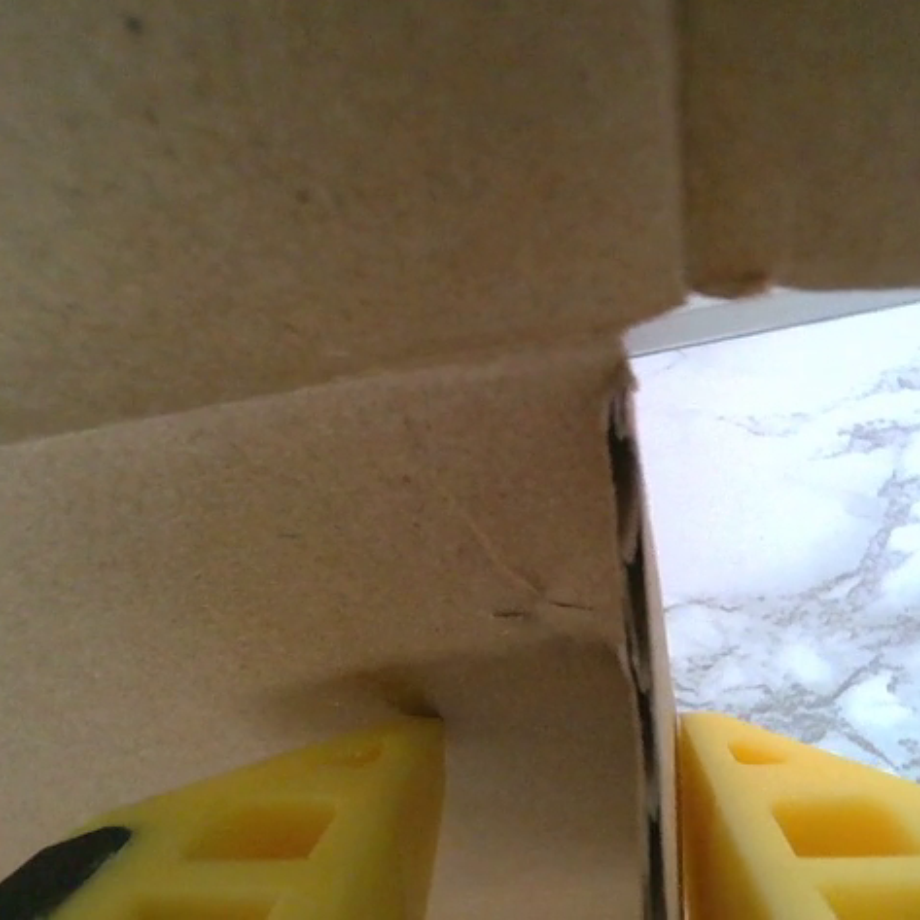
Input: What's the move from fingertips to the box seen at (298,259), per gripper axis in centimetres? Just the number. Use signs: + is left and down and forward.
Output: 2.0, -6.1, -1.0
